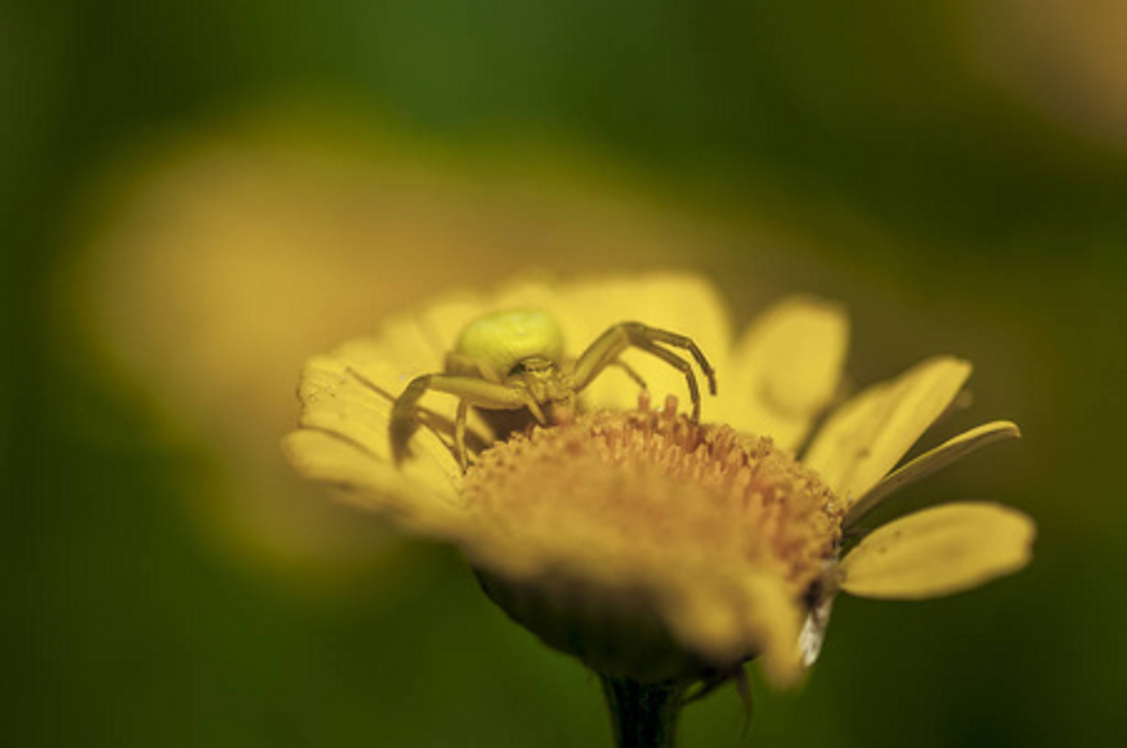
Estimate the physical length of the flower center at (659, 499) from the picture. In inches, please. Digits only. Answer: 0.7
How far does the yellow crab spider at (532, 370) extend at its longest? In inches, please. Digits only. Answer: 0.6
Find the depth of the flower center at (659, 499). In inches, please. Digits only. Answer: 3.2
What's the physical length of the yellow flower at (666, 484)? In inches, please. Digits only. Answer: 1.3
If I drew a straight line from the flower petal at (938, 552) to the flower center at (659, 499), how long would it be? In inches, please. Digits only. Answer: 0.5
